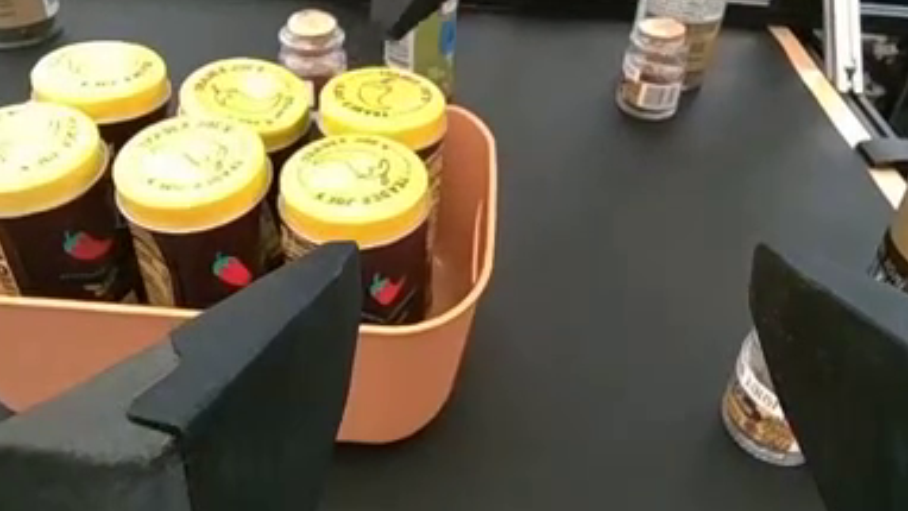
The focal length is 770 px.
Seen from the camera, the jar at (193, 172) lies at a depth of 24.8 centimeters.
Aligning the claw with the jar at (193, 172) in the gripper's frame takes 10.4 centimeters to the left and 3.5 centimeters down.
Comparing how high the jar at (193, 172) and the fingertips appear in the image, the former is higher.
